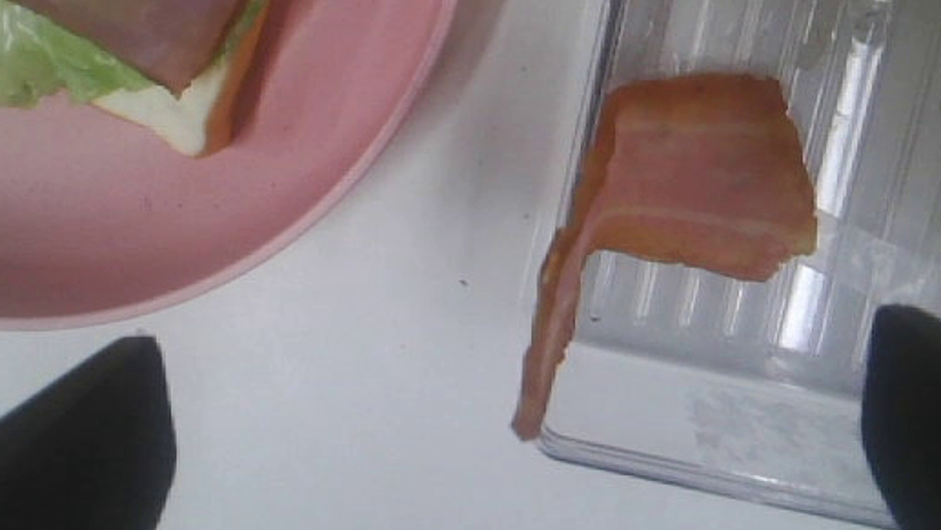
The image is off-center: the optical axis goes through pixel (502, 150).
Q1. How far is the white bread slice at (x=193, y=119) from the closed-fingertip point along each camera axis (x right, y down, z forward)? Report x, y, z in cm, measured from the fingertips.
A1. (-7.0, -3.8, 8.6)

